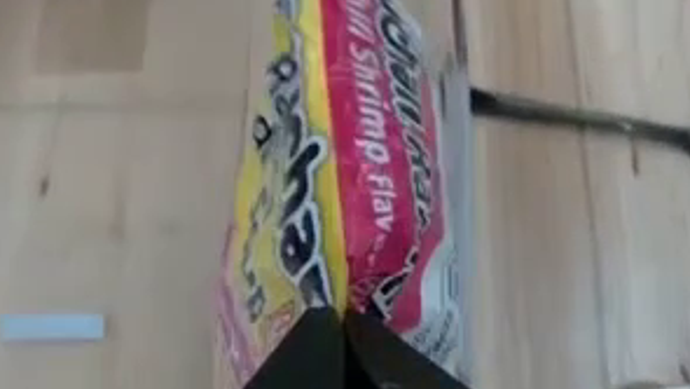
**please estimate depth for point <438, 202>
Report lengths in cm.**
12.7

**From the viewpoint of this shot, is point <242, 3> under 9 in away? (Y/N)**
N

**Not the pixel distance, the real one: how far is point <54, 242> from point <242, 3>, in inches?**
4.7

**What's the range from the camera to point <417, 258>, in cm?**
11.9

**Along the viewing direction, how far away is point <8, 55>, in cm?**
30.3

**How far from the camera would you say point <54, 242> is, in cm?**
27.5

